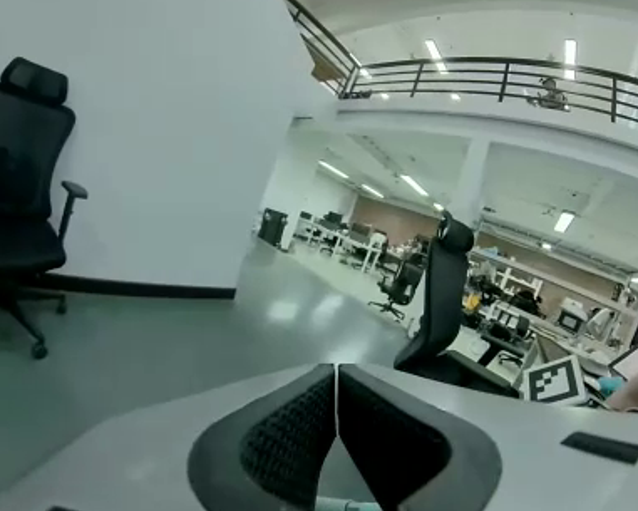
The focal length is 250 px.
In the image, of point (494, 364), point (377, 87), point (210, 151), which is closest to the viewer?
point (210, 151)

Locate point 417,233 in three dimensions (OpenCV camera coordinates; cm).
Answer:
(218.0, -47.2, 532.1)

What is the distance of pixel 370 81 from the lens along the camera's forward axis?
3797 millimetres

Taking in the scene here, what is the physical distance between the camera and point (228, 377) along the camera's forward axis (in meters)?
1.205

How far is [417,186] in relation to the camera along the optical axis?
4970 mm

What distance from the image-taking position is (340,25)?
467.3cm

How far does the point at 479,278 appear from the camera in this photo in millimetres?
2449

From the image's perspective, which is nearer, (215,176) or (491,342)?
(491,342)

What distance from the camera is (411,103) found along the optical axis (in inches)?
111.89

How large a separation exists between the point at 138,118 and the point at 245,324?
149.2 centimetres

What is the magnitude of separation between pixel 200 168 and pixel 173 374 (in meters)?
1.198

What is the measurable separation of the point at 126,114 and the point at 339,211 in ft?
17.421

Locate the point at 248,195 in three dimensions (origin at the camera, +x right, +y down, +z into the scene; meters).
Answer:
(-0.520, -0.442, 1.800)

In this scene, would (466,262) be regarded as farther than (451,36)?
No

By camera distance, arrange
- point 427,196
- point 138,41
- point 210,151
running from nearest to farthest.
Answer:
point 138,41 < point 210,151 < point 427,196

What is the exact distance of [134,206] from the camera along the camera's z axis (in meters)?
1.310

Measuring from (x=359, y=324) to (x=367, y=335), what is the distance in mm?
235

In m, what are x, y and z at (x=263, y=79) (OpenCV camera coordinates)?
(-0.392, -1.204, 1.499)

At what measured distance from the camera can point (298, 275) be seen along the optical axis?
143.58 inches

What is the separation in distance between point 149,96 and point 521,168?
375.4 centimetres

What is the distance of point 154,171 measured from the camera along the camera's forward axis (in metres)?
1.311

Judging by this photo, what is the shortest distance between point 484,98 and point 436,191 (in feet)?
9.068

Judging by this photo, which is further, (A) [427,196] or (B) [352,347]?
(A) [427,196]
